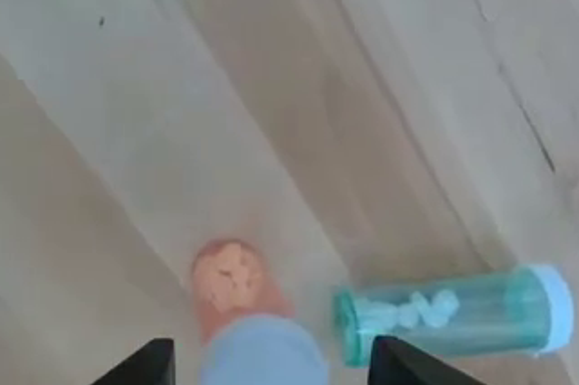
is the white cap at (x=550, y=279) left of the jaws no
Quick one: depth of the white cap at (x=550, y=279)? about 16.5 centimetres
